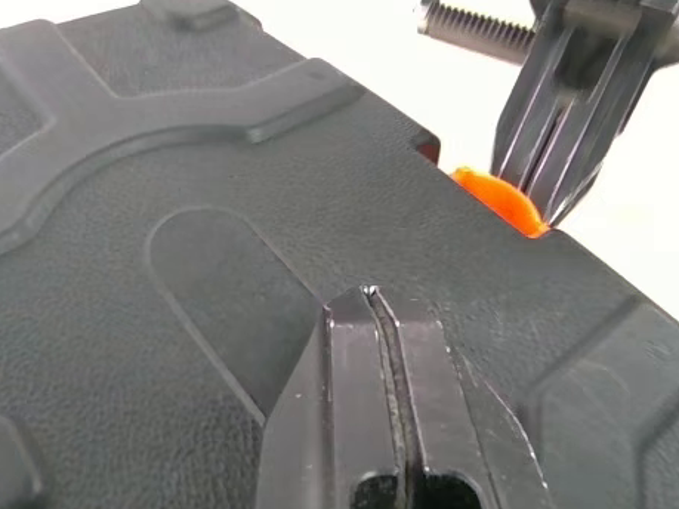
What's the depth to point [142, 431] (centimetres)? 9.7cm.
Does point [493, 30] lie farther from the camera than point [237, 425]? Yes.
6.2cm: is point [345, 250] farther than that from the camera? Yes.
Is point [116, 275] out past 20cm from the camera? No.
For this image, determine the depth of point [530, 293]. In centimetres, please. 12.5cm.
